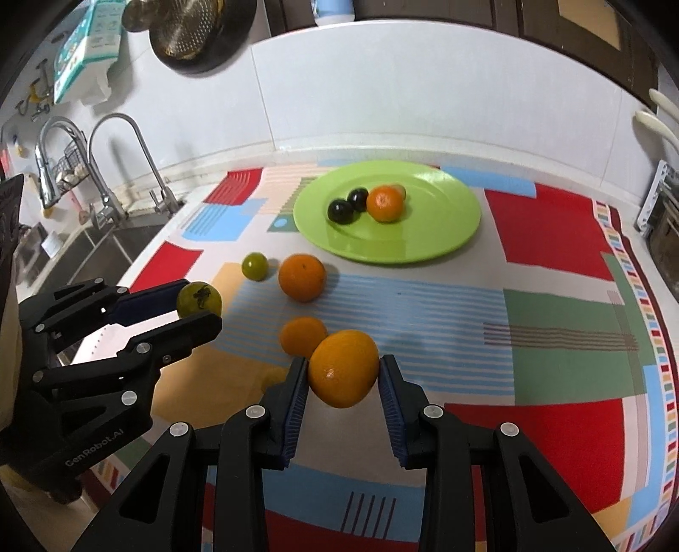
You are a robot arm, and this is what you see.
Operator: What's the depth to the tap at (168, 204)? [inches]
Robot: I'd say 16.0 in.
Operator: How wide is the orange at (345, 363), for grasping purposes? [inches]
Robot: Around 1.2 in, I'd say.
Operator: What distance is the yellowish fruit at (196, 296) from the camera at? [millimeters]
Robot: The camera is 125 mm from the yellowish fruit at (196, 296).
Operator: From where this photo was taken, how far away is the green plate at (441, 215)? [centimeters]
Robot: Close to 27.1 cm.
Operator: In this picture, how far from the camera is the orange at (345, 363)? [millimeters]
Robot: 104 mm.
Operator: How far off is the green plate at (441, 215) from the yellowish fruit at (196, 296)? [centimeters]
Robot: They're about 25.5 cm apart.
